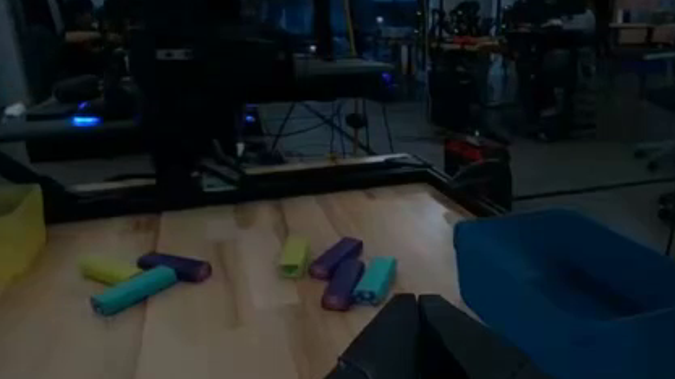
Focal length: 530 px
please estimate depth for the surface at x=607, y=130
Round it. Answer: Roughly 182 in
How much greater is the camera distance to the surface at x=313, y=177 than to the surface at x=174, y=327? Round it. Answer: Roughly 15 in
Estimate the camera's range to the surface at x=7, y=117. Round it. Answer: Roughly 44 in
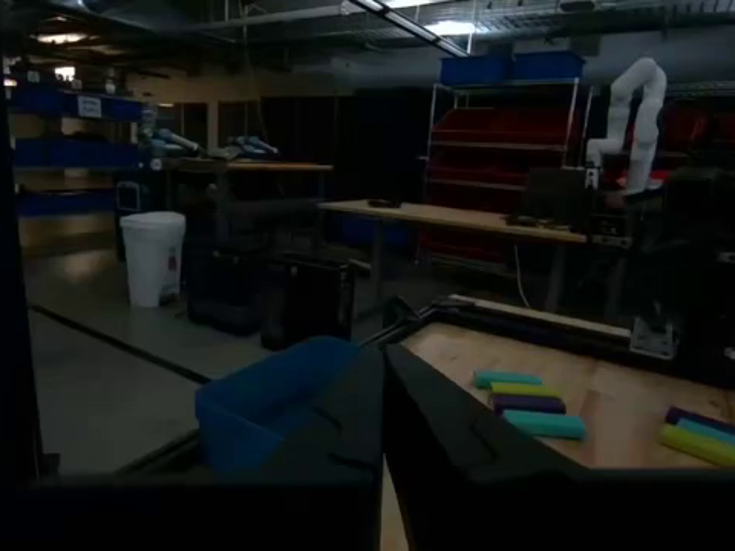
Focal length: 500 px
please estimate depth for the surface at x=228, y=247
Round it. Answer: Roughly 121 in
How much greater is the camera distance to the surface at x=141, y=52 than to the surface at x=585, y=88? Round it. Answer: Roughly 36 in
Estimate the camera's range to the surface at x=567, y=294. Round it. Answer: Roughly 123 in
